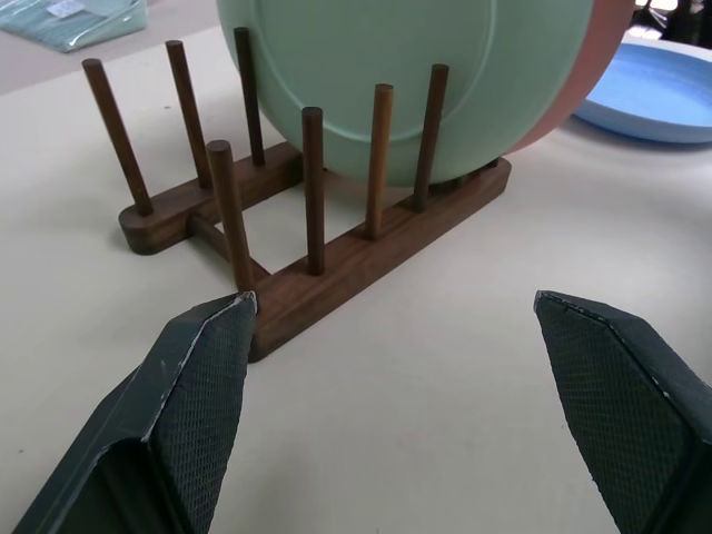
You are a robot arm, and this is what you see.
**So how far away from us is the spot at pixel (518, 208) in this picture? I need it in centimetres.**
Around 29 cm

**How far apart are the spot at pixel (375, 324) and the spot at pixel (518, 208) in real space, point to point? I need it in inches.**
Around 6 in

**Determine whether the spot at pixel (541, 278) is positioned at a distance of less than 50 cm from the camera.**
Yes

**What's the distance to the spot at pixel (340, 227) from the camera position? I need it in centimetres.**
Around 27 cm

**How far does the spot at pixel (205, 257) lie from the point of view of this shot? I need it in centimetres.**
Around 24 cm

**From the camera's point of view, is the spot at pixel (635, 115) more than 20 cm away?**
Yes

